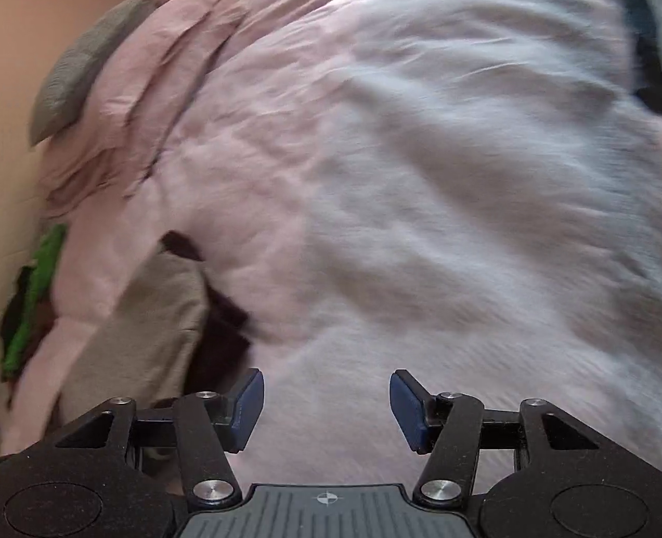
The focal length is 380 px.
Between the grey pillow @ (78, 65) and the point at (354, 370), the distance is 0.851 m.
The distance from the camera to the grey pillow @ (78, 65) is 0.619 m.
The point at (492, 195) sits 0.217 m from the camera.
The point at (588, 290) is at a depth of 0.162 m.
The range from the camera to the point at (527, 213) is 0.198 m.
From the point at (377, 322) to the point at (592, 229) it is 0.136 m.
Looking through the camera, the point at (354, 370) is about 0.220 m away.
